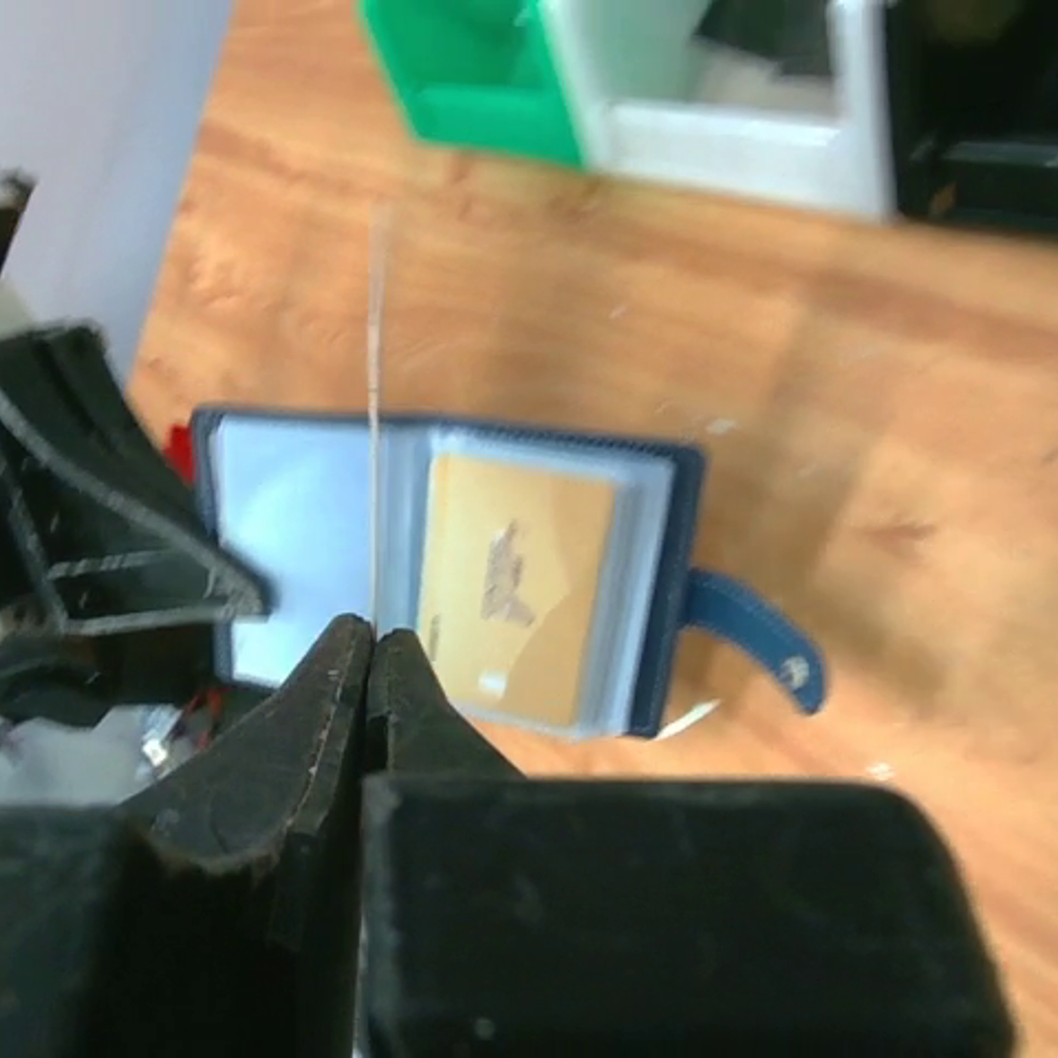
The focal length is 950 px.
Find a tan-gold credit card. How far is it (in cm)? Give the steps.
Location: (521, 519)
Edges: (421, 575), (595, 605)
Apparent size = √((595 − 421)² + (605 − 575)²) = 177 px
True size ≈ 5.5 cm
Depth = focal length × true size / apparent size = 950 × 5.5 / 177 = 29.5 cm
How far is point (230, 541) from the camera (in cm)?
31.3
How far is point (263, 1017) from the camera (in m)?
0.06
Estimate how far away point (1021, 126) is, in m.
0.26
